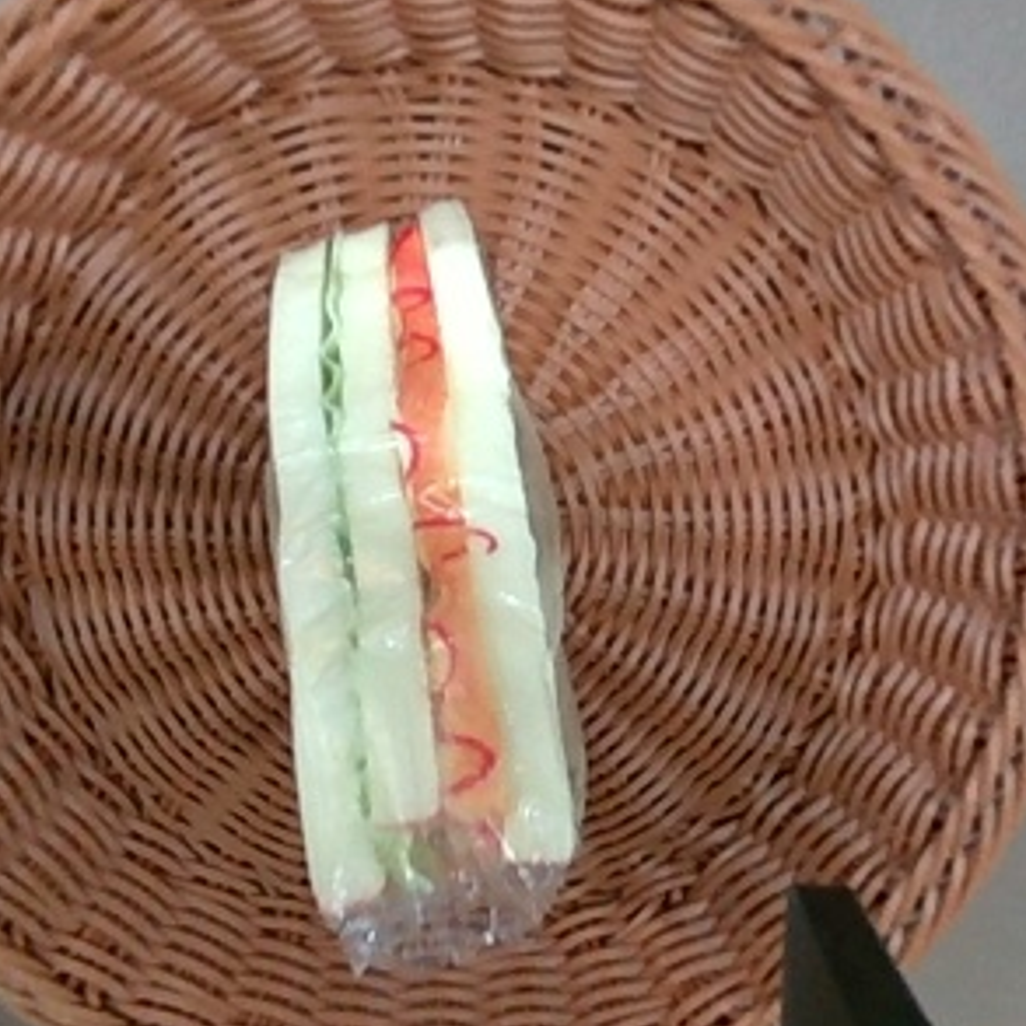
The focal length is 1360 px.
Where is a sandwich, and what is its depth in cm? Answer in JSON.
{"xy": [414, 593], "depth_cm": 24.7}
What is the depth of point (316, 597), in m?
0.25
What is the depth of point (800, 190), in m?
0.32
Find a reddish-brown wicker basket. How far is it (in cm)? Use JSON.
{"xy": [29, 169], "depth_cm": 30.4}
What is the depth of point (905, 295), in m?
0.31
